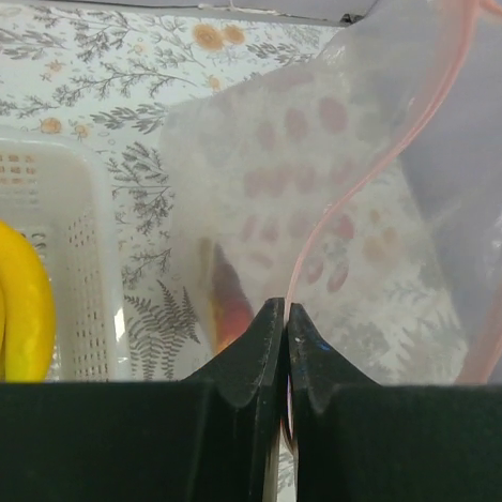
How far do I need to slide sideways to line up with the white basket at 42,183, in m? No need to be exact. 0.20 left
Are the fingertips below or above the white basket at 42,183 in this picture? below
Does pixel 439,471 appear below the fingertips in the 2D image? yes
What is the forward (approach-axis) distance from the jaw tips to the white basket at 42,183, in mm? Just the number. 184
